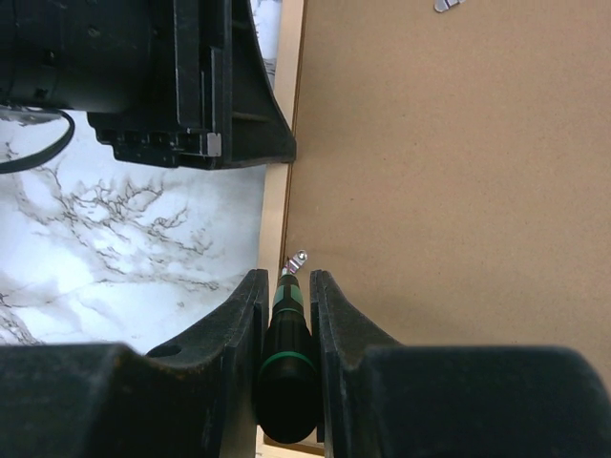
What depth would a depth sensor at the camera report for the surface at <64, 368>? ~3.3 cm
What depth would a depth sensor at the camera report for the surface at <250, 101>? ~19.1 cm
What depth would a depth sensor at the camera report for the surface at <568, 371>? ~3.3 cm
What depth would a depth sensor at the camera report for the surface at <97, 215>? ~28.7 cm
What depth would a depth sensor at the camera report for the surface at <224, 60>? ~15.2 cm
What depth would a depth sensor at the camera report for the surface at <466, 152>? ~22.7 cm
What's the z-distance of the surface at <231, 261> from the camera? ~26.6 cm
